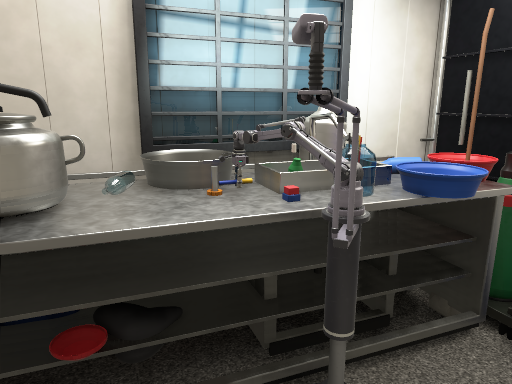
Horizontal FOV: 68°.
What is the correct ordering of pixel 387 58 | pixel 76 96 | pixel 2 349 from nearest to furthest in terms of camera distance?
1. pixel 2 349
2. pixel 76 96
3. pixel 387 58

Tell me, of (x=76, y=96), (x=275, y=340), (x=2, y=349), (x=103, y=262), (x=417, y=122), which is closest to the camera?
(x=2, y=349)

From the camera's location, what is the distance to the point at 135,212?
145.8cm

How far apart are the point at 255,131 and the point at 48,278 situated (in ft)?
3.532

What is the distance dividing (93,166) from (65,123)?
0.906 ft

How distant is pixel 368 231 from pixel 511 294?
3.069ft

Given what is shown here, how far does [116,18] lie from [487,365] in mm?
2661

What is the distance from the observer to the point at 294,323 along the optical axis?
2275mm

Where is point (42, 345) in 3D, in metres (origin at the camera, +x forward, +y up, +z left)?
(1.480, -0.595, 0.828)

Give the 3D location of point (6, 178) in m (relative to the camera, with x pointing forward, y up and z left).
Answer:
(1.295, 0.046, 0.847)

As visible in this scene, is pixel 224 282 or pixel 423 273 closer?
pixel 224 282

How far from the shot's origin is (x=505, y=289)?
2.225 m

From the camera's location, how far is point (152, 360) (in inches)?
76.52

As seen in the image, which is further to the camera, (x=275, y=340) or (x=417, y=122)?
(x=417, y=122)

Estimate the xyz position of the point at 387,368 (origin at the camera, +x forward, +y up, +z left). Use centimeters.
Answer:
(189.1, -87.5, -65.2)

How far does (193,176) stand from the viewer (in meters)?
1.829

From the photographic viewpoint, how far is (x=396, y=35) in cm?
277.9

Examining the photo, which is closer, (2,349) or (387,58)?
(2,349)

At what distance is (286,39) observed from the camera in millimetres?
2432

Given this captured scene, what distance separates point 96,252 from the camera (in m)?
1.852

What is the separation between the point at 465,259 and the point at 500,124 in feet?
3.095

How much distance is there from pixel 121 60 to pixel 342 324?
1795mm

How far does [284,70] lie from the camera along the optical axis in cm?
247.1
